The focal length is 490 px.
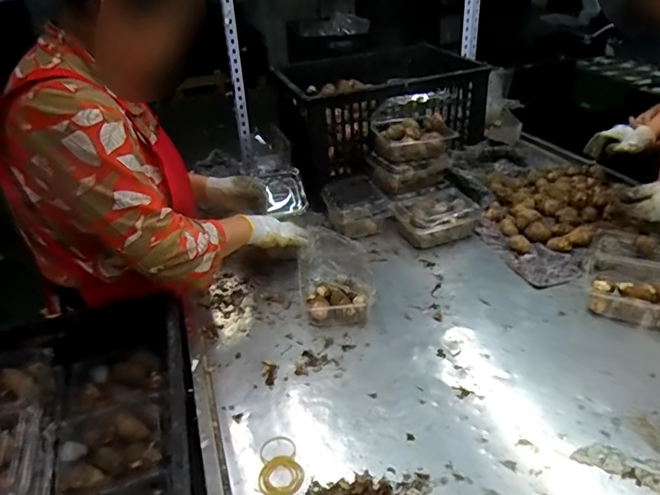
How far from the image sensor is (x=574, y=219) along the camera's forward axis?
1.066 m

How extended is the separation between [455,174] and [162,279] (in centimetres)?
69.9

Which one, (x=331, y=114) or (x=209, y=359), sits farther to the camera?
(x=331, y=114)

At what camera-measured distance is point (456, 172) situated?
113.6 centimetres

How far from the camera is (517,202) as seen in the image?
44.62 inches

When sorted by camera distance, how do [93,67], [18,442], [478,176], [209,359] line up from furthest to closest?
[478,176], [209,359], [93,67], [18,442]

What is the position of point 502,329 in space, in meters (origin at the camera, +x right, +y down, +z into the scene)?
(0.294, 0.140, 0.837)

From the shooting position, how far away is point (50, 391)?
78.8 centimetres

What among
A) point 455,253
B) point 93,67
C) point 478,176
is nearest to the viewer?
point 93,67

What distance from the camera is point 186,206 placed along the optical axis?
3.151 feet

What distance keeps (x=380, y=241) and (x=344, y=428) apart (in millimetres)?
492

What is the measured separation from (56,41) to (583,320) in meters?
0.931

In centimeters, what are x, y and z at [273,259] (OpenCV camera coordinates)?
(-11.7, 2.5, 102.5)

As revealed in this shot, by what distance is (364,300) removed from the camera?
85.4 cm

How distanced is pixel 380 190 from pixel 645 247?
1.778ft

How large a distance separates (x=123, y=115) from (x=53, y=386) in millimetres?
452

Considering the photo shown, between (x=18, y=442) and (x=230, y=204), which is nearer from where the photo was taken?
(x=18, y=442)

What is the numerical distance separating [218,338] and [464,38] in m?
1.135

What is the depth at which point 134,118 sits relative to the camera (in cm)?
78.4

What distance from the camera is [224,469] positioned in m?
0.633

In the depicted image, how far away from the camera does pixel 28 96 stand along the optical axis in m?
0.672

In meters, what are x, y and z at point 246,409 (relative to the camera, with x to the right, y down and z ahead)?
(-0.121, 0.235, 0.712)
